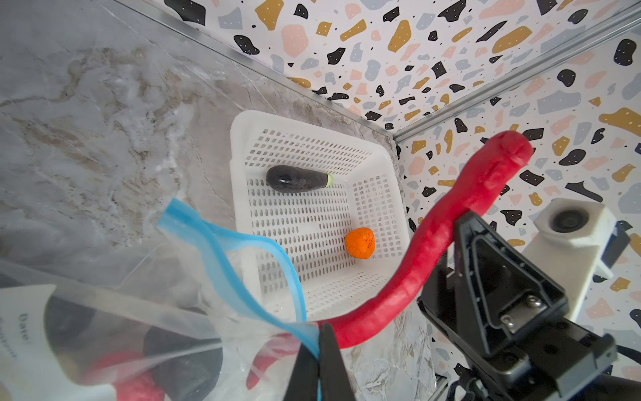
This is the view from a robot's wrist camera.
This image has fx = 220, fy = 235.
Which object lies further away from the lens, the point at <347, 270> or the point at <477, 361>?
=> Of the two, the point at <347, 270> and the point at <477, 361>, the farther is the point at <347, 270>.
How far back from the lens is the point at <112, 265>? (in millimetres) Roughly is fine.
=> The distance between the lens and the point at <112, 265> is 239 millimeters.
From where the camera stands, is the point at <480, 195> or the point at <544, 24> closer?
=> The point at <480, 195> and the point at <544, 24> differ in depth, and the closer of them is the point at <480, 195>.
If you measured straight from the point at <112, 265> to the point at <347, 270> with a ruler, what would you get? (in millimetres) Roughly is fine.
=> The distance from the point at <112, 265> to the point at <347, 270> is 375 millimeters.
